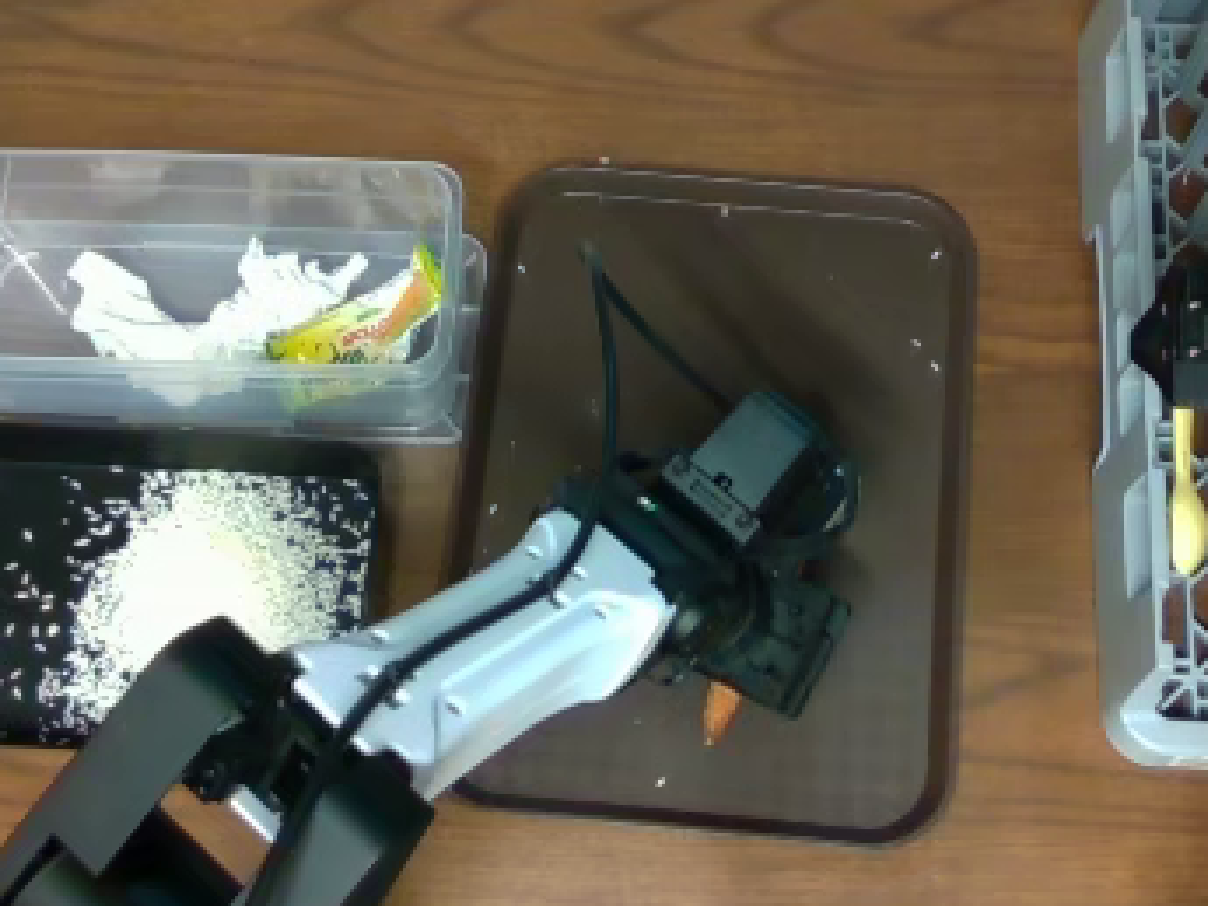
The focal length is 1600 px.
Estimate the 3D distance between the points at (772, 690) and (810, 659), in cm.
2.5
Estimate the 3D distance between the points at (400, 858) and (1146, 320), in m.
0.479
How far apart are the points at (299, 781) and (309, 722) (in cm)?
2.2
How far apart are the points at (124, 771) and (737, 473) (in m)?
0.311
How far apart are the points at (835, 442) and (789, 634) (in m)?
0.127
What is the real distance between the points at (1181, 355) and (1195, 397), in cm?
2.2
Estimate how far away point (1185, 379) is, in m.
0.722
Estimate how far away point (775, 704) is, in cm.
78.8
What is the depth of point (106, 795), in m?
0.459
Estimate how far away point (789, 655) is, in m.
0.792
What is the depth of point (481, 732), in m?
0.523
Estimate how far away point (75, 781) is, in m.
0.462
